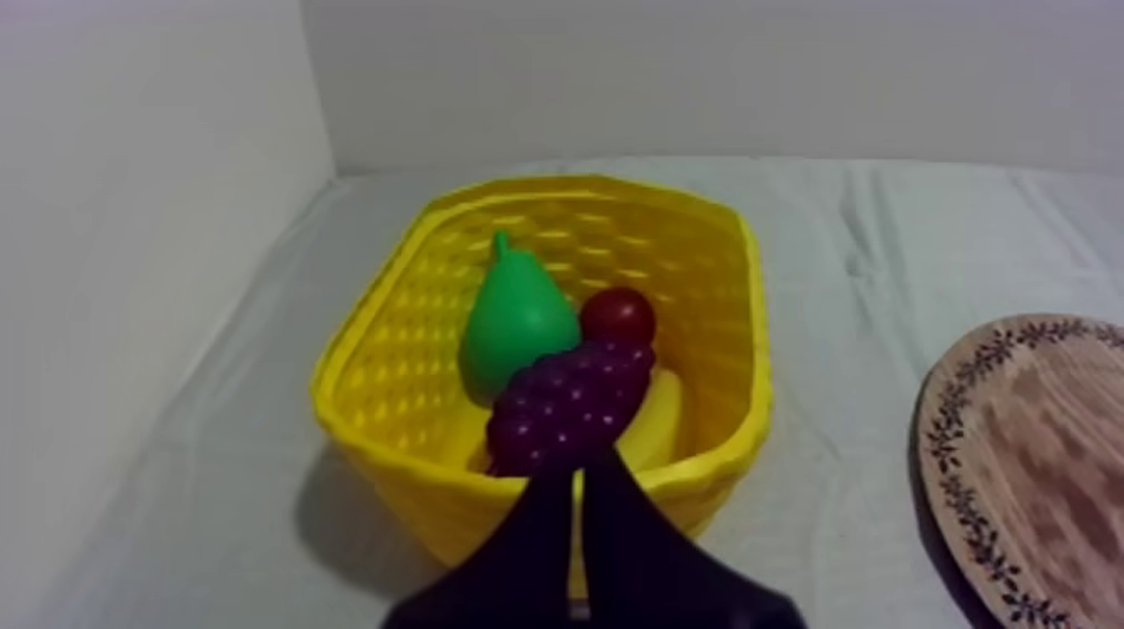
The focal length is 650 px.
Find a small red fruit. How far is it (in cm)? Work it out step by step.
Position in the image: (616, 313)
Endpoints: (580, 309), (655, 321)
Span in pixels = √((655 − 580)² + (321 − 309)²) = 76 px
True span ≈ 4.5 cm
Distance from the camera = focal length × true span ÷ span in pixels = 650 × 4.5 ÷ 76 = 38.5 cm
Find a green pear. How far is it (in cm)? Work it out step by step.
Position in the image: (516, 327)
Endpoints: (460, 342), (551, 278)
Span in pixels = √((551 − 460)² + (342 − 278)²) = 111 px
True span ≈ 6.5 cm
Distance from the camera = focal length × true span ÷ span in pixels = 650 × 6.5 ÷ 111 = 38.1 cm
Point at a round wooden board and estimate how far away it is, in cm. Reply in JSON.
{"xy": [1046, 470], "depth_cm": 27.9}
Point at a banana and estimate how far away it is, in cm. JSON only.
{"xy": [664, 419], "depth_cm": 32.7}
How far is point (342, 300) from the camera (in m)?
0.49
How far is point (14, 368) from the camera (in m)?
0.27
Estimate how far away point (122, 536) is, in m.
0.32
